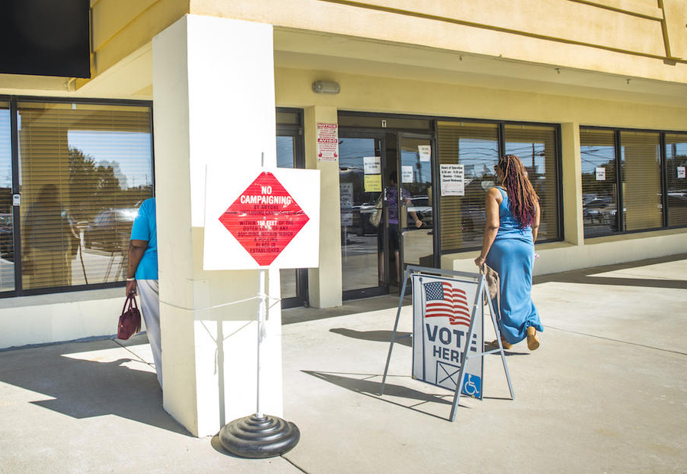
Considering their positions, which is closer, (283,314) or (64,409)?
(64,409)

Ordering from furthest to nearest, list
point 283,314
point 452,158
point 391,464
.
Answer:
1. point 452,158
2. point 283,314
3. point 391,464

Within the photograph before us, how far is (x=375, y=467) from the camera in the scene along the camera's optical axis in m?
3.41

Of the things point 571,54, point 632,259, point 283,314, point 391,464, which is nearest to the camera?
point 391,464

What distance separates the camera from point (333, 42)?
5.03 metres

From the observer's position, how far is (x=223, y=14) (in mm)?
3935

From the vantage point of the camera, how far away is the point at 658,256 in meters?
12.6

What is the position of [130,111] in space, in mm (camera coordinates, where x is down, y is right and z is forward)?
(-1473, -2494, 6946)

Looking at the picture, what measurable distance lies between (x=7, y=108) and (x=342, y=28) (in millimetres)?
3992

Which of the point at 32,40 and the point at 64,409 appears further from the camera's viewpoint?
the point at 32,40

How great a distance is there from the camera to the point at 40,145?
6.49 meters

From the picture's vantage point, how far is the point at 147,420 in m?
4.19

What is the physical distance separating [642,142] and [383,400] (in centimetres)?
1094

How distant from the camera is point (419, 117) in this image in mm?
9011

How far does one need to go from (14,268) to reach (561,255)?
860cm

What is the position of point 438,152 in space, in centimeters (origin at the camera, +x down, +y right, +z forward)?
(-132, 147, 930)

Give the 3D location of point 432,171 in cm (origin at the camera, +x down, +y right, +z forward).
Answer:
(-101, 138, 925)

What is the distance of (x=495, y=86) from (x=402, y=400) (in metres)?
6.27

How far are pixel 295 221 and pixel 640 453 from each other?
2.49m

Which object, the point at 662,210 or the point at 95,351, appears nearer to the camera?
the point at 95,351

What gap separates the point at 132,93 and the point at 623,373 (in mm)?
5601

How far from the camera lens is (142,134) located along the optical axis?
23.0 feet

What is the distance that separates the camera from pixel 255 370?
4.00m
